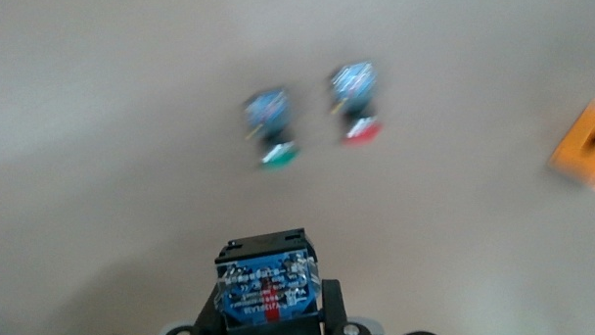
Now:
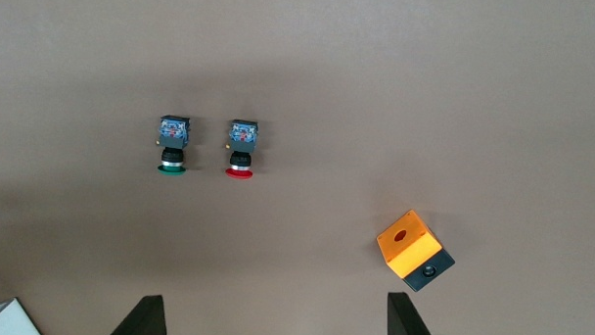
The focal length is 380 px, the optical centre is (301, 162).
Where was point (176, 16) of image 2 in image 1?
out of view
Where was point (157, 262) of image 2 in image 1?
hidden
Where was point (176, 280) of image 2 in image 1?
hidden
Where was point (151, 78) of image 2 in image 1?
[221, 56]
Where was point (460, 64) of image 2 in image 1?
out of view
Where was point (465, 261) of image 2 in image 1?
out of view
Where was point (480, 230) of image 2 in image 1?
out of view
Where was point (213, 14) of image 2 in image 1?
out of view
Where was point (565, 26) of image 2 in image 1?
out of view
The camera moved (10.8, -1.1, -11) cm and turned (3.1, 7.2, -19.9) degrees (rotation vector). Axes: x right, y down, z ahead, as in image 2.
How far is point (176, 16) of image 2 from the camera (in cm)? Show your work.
In image 1: out of view, so can't triangulate
Depth ~ 48.8 cm
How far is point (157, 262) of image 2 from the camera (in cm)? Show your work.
In image 1: hidden, so can't triangulate
Depth ~ 60.1 cm
